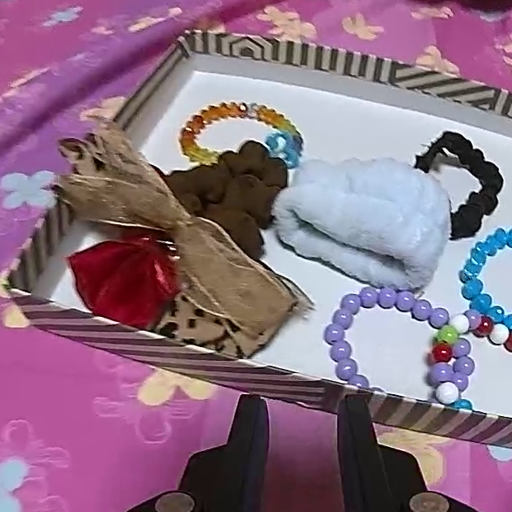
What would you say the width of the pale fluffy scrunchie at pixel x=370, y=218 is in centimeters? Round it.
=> 8 cm
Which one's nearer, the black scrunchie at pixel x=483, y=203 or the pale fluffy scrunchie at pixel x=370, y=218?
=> the pale fluffy scrunchie
